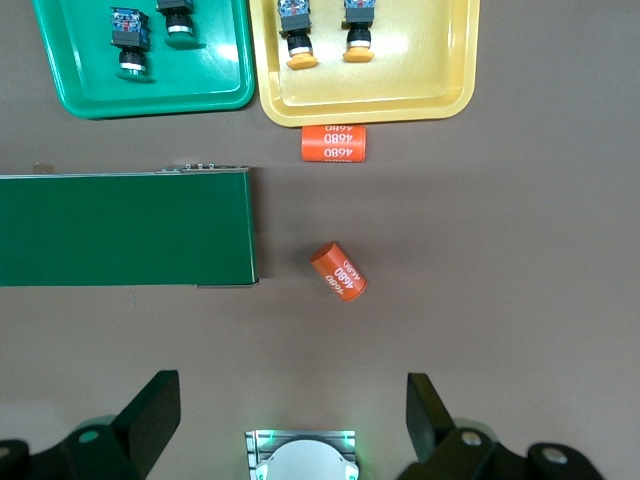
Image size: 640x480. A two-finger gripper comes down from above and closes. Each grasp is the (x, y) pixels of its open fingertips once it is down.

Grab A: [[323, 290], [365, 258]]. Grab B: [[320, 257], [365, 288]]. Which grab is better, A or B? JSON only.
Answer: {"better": "A", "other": "finger_hits_object"}

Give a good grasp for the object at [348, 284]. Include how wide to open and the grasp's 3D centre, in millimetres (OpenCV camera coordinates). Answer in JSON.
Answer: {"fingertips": [[322, 280], [357, 257]], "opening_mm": 64, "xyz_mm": [26, 41, 577]}

